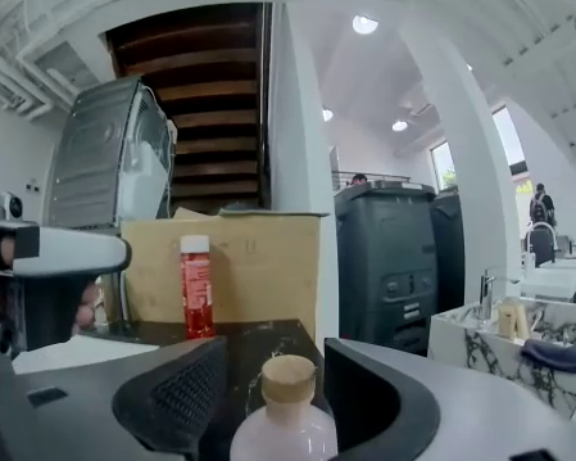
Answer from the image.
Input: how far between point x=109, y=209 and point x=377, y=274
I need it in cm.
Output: around 121.6 centimetres
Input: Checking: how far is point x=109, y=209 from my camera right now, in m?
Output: around 0.643 metres
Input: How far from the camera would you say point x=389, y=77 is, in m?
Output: around 3.228 metres
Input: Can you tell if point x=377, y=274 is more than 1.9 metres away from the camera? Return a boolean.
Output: false
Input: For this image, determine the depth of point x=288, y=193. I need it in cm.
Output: around 120.6 centimetres
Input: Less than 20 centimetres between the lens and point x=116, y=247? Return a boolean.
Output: true
